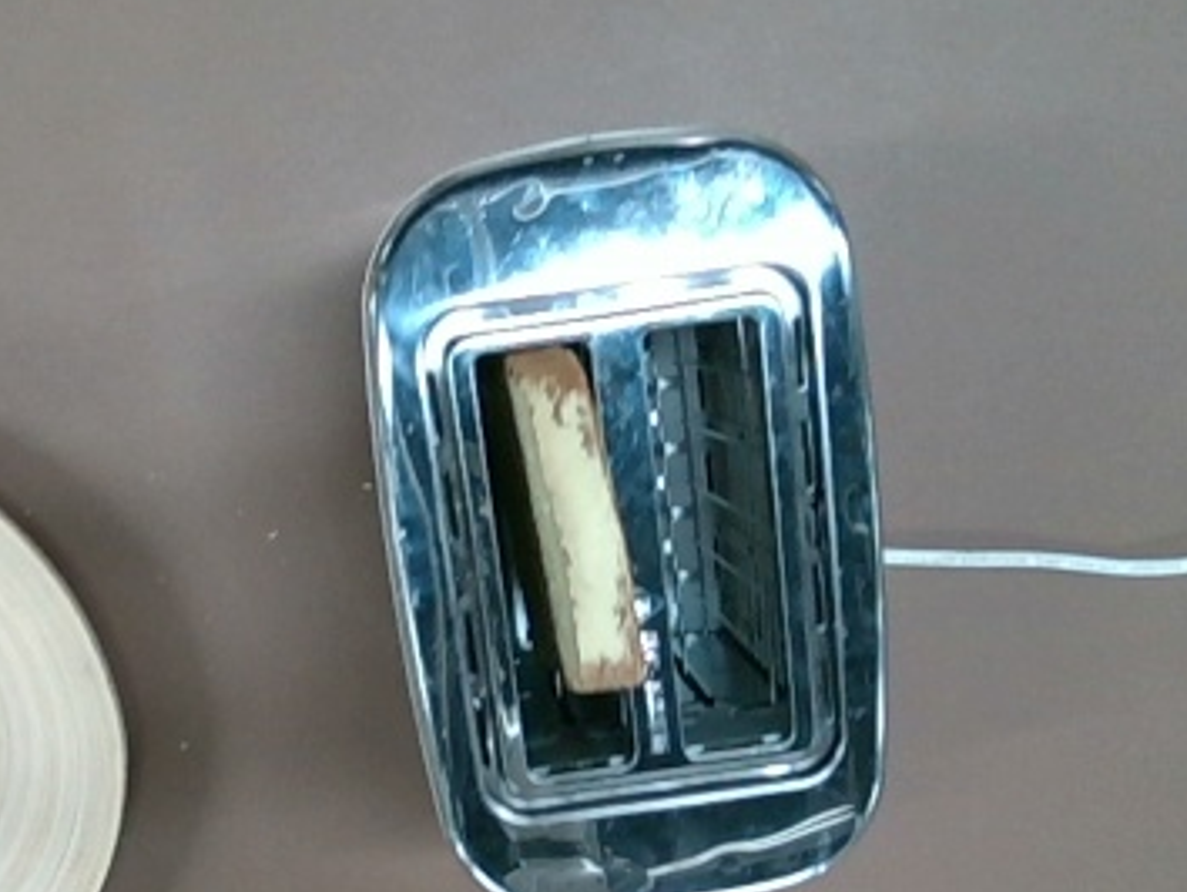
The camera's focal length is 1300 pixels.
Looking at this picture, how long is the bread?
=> Approx. 4.1 inches
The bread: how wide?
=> Approx. 1.0 inches
